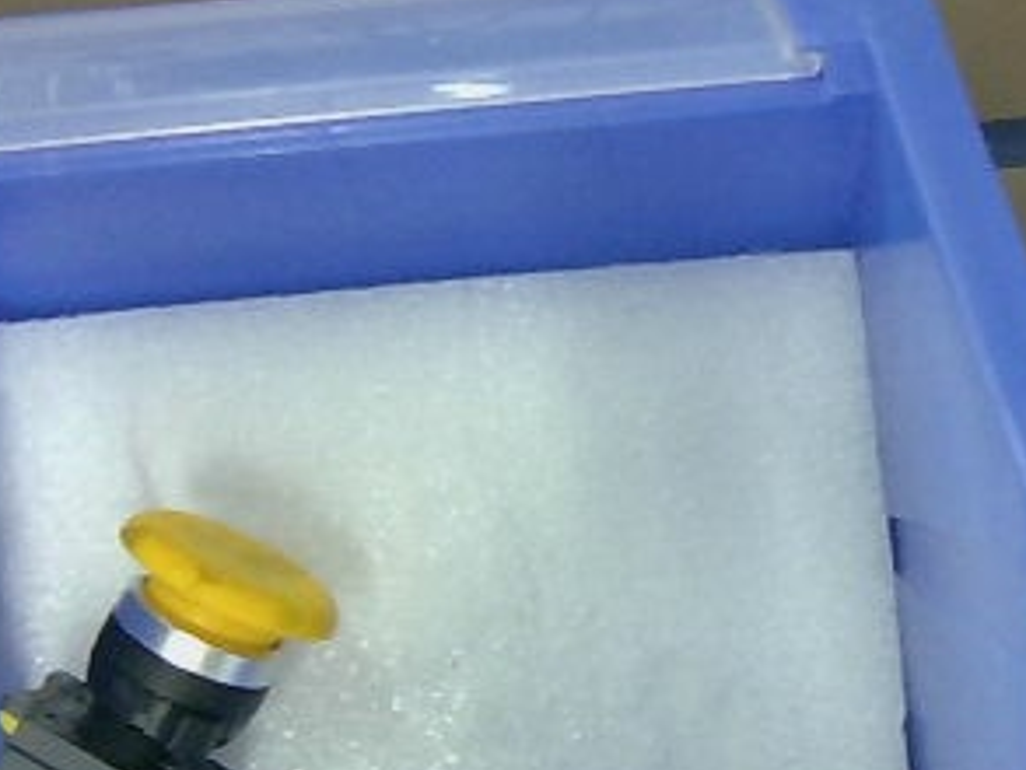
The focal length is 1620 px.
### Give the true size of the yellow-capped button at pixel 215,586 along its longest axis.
36 mm

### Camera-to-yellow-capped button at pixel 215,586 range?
264 mm

